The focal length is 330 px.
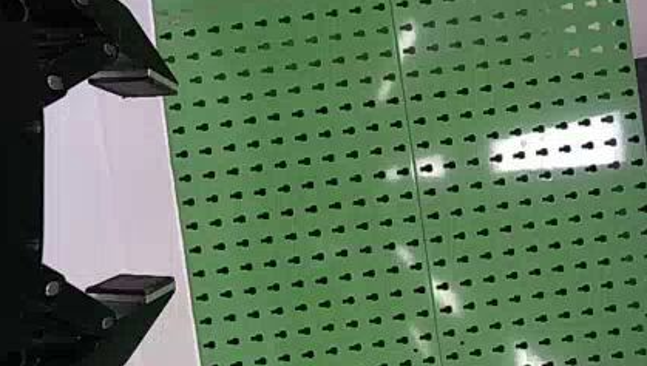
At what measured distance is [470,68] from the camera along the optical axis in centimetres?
70.1

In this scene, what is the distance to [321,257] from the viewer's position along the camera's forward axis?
2.321 ft

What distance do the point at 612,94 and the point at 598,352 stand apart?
1.795ft

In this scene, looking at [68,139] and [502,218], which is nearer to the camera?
[68,139]

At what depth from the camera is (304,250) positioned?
69.0 centimetres

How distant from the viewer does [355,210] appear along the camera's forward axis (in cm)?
69.2

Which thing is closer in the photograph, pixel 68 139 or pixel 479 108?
pixel 68 139

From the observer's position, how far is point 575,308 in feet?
2.298

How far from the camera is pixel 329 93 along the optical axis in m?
0.694

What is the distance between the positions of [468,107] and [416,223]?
0.267 meters

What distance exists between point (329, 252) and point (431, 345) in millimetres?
290

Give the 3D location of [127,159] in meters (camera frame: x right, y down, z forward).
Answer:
(-0.379, -0.045, 0.639)

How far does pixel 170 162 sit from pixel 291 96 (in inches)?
11.20

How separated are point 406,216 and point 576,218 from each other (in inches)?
14.59

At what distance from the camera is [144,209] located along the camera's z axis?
646 mm

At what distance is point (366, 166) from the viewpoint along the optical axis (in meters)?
0.693

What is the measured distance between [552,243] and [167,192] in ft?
2.652

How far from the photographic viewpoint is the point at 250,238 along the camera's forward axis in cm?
68.7

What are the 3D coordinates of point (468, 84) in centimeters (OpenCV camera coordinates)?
(30.5, -20.8, 70.0)

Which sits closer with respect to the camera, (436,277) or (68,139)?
(68,139)

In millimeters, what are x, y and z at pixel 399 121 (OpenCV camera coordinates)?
(159, -130, 701)
